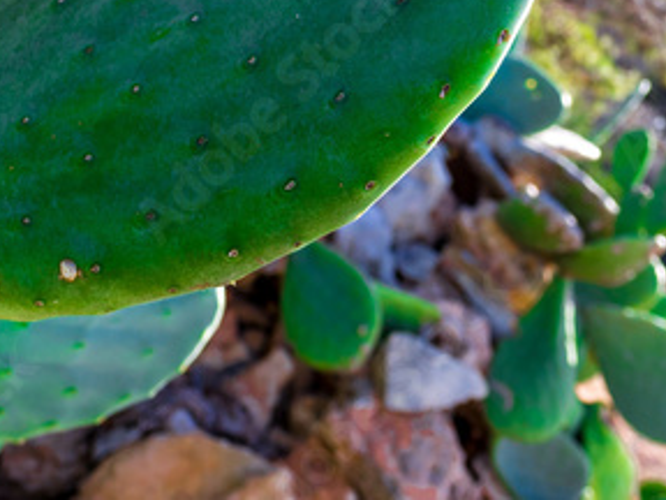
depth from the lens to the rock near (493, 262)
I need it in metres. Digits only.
2.25
